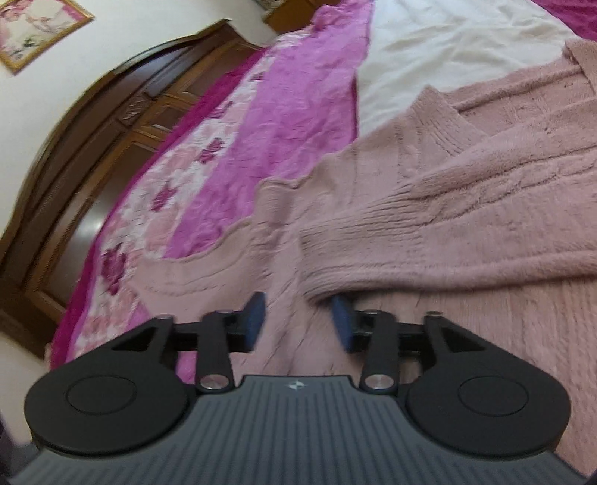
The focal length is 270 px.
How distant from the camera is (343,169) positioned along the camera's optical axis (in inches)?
9.45

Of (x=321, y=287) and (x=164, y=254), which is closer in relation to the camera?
(x=321, y=287)

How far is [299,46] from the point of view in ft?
2.889

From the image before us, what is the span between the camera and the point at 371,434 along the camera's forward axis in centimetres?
4.0

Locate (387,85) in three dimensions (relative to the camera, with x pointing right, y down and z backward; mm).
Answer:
(101, -167, -272)

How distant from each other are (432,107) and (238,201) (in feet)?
0.778

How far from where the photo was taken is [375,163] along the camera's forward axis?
21.7 cm

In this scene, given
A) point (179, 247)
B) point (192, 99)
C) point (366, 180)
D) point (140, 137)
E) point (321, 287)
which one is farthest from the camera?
point (192, 99)

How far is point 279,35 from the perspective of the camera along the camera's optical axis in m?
1.951

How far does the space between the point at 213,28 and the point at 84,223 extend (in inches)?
57.62

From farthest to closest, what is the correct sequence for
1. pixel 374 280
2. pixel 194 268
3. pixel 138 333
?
pixel 194 268 → pixel 374 280 → pixel 138 333

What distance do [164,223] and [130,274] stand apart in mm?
137

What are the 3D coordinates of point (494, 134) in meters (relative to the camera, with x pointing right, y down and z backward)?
(0.127, -0.064, -0.139)

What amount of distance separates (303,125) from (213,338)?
0.362 metres

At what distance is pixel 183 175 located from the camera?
646 mm

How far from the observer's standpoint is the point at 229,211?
0.384m

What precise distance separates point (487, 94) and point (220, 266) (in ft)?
1.004

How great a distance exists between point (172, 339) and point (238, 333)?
0.023 meters

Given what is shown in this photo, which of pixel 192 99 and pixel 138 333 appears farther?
pixel 192 99

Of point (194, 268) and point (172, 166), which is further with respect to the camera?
point (172, 166)

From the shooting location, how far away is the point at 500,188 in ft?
0.364

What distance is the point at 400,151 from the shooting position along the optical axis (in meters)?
0.203

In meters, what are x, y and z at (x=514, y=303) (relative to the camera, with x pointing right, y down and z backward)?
(0.086, 0.028, -0.083)
